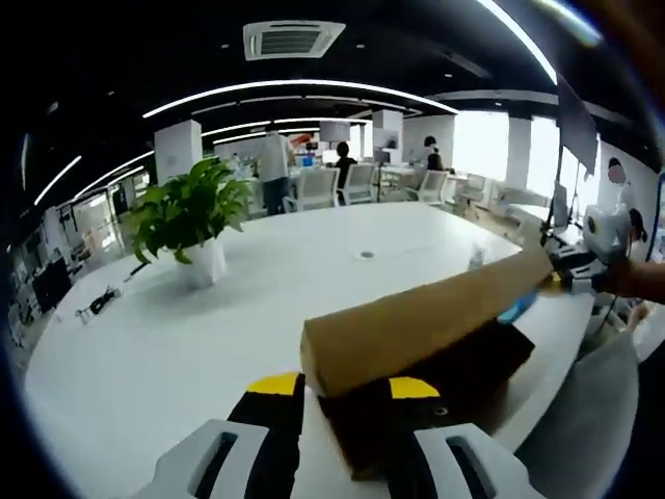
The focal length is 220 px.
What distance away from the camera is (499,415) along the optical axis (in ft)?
0.697

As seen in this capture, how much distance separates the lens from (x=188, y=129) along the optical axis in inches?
133.37

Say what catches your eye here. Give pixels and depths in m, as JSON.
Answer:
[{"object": "desk", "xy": [208, 312], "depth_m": 0.427}, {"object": "lid", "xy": [427, 321], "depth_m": 0.111}]

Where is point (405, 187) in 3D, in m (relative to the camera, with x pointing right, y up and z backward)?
(0.888, 1.220, -2.910)

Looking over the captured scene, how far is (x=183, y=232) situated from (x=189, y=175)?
135mm

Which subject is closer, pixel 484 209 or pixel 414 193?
pixel 414 193

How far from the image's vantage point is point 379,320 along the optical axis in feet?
0.365

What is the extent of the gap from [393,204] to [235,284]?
1.000 metres

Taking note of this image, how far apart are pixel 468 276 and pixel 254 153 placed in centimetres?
709.3

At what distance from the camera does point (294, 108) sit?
4859 mm

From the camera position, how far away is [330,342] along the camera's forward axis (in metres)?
0.103

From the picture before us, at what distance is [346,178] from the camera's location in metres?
2.507

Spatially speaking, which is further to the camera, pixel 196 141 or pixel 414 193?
pixel 196 141

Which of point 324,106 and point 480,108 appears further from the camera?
point 324,106

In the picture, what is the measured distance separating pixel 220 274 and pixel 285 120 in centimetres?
658.8

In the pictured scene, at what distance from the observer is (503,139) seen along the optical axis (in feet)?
10.057

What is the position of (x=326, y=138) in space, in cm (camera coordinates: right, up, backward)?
(-25.6, 197.4, -280.7)

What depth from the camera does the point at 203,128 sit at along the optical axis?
14.479 feet
